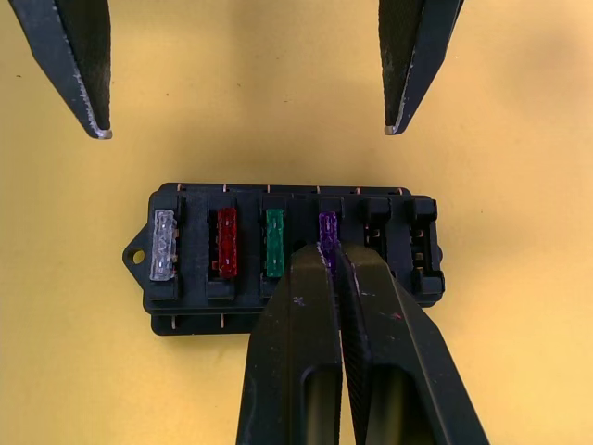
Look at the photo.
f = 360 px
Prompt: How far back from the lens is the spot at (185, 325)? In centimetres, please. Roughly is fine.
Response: 11cm

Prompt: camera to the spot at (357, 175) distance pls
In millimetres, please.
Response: 141mm

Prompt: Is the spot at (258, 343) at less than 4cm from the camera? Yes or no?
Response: No

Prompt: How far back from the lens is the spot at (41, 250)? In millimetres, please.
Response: 116mm

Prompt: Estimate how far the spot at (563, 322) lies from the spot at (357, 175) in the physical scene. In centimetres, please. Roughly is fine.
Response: 10cm

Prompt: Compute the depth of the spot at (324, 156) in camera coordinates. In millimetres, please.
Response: 141mm

